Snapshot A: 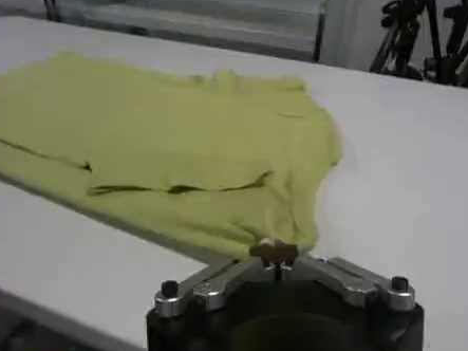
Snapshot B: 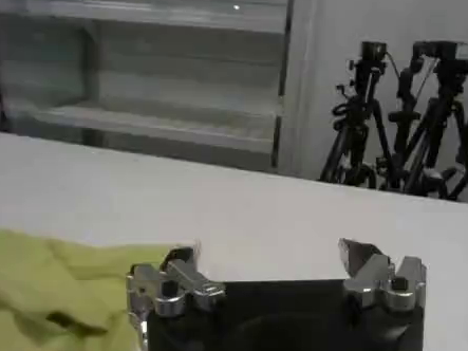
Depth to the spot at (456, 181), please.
From where the picture was taken, the spot at (456, 181) is about 127.4 cm away.
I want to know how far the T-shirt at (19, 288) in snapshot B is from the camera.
In camera coordinates, the T-shirt at (19, 288) in snapshot B has a depth of 34.3 cm.
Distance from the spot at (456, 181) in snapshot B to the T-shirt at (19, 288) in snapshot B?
As the crow flies, the T-shirt at (19, 288) in snapshot B to the spot at (456, 181) in snapshot B is 141.3 cm.
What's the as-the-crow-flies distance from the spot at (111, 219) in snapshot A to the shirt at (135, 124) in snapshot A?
The distance from the spot at (111, 219) in snapshot A to the shirt at (135, 124) in snapshot A is 16.5 cm.
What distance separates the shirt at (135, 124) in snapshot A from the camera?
The shirt at (135, 124) in snapshot A lies at roughly 43.3 cm from the camera.
